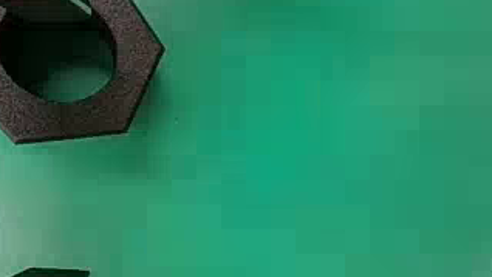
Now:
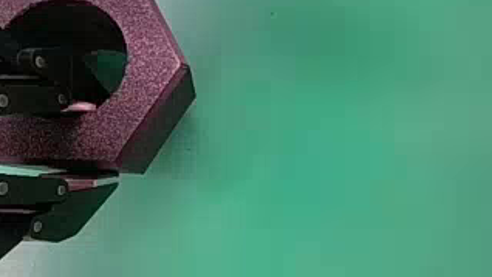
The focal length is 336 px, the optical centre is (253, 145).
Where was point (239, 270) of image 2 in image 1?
[231, 226]
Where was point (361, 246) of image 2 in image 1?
[340, 199]
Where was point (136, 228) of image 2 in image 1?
[135, 194]
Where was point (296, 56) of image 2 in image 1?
[273, 25]
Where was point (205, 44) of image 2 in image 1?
[186, 16]
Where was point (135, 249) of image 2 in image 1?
[135, 214]
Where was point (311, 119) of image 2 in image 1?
[291, 85]
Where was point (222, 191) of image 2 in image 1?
[211, 156]
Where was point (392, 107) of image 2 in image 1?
[364, 70]
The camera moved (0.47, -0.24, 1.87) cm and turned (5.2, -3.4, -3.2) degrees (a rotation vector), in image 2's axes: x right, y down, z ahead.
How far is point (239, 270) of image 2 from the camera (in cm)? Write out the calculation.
In image 1: (231, 226)
Lens distortion: small
With the camera's turn undone = (231, 226) rotated by (-5.2, 3.4, 3.2) degrees = (245, 258)
Disparity in y = 258 - 270 = -12 px
Pixels from centre = 258 - 145 = 113 px
Depth = (focal length * move down - pixels from centre * move ahead) / disparity = (336 * (-0.24) - 113 * 1.87) / (-12) = (-80.64 - 211.31) / (-12) = -291.95 / (-12) = 24.3 cm
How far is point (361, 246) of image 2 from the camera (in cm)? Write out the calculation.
In image 1: (340, 199)
Lens distortion: small
With the camera's turn undone = (340, 199) rotated by (-5.2, 3.4, 3.2) degrees = (359, 238)
Disparity in y = 238 - 246 = -8 px, too small to triangulate
Estimated depth ≈ 28.1 cm
